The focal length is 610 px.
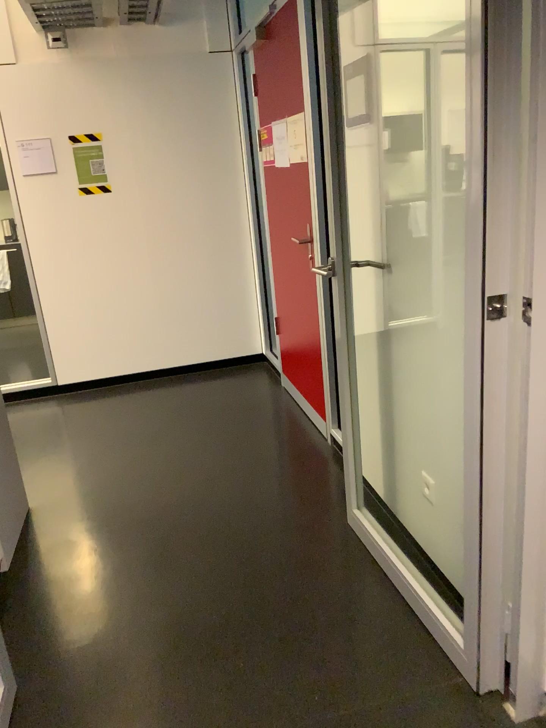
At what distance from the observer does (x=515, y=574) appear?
149 cm

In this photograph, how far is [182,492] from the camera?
9.21ft

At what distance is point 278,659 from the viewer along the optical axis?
1.78 m

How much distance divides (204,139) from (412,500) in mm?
2948

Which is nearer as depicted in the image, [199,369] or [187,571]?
[187,571]

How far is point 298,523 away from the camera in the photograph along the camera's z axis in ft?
8.13

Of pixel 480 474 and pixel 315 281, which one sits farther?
pixel 315 281

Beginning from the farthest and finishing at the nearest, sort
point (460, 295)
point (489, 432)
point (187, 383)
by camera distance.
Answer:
point (187, 383), point (460, 295), point (489, 432)

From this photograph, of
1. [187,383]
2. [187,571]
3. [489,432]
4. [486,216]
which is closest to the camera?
[486,216]

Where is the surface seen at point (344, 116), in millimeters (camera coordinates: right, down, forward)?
(253, -836, 2113)

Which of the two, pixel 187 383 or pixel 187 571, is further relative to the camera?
pixel 187 383

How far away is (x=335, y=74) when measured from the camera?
1933 mm

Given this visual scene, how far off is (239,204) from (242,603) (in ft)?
9.68

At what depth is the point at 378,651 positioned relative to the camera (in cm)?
179

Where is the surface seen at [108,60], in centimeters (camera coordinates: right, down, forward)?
(-104, -188, 383)

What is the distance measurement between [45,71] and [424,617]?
3.71m

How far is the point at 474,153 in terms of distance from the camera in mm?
1226

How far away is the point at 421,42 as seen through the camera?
5.25 feet

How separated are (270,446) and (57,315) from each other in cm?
193

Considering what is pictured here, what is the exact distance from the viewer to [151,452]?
3254 mm

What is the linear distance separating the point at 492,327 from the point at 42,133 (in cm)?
346

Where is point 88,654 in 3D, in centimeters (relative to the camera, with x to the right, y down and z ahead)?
(-57, 92, 187)

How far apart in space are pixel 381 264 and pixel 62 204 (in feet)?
8.67
